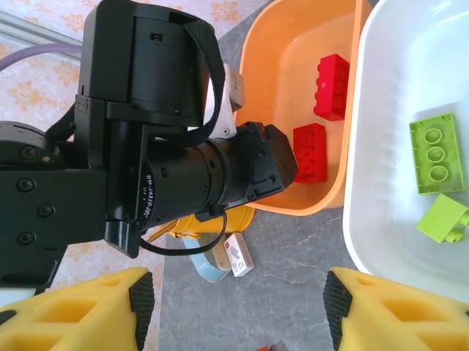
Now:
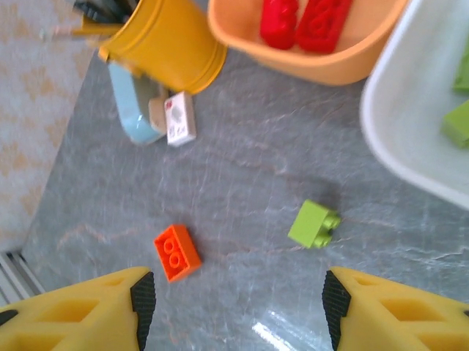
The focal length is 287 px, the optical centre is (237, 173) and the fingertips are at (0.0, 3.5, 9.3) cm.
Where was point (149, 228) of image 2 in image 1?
out of view
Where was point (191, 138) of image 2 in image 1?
[251, 268]
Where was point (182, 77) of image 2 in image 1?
[229, 223]
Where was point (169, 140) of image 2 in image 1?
[235, 274]
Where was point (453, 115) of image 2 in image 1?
[423, 221]
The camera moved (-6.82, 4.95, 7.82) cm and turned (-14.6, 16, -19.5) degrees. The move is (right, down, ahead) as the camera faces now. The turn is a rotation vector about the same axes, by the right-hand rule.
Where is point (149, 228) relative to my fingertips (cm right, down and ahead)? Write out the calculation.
In image 1: out of view, so can't triangulate
Estimated depth ≈ 34.0 cm
Right of the camera = (x - centre x) × depth / focal length = (149 - 237) × 34.0 / 287 = -10.4 cm
Down from the camera = (y - centre y) × depth / focal length = (228 - 173) × 34.0 / 287 = 6.5 cm
From the fingertips = (right, down, depth) - fingertips = (-10.4, 6.5, 34.0) - (0.0, 3.5, 9.3) = (-10.4, 3.0, 24.7) cm
Between the fingers? no
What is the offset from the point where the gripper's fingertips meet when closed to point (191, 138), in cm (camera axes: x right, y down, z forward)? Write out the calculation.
In image 1: (251, 268)
Lens distortion: small
Corrected for the turn = (251, 268) rotated by (14.6, -16, 19.5) degrees = (152, 180)
Disparity in y = 180 - 138 = 42 px
Pixels from centre = 180 - 173 = 7 px
Depth = (focal length × move down - pixels from centre × move ahead) / disparity = (287 × 4.95 - 7 × 7.82) / 42 = (1420.65 - 54.74) / 42 = 1365.91 / 42 = 32.5 cm
Right of the camera = (x - centre x) × depth / focal length = (191 - 237) × 32.5 / 287 = -5.2 cm
Down from the camera = (y - centre y) × depth / focal length = (138 - 173) × 32.5 / 287 = -4.0 cm
From the fingertips = (right, down, depth) - fingertips = (-5.2, -4.0, 32.5) - (0.0, 3.5, 9.3) = (-5.2, -7.5, 23.2) cm
Between the fingers? no
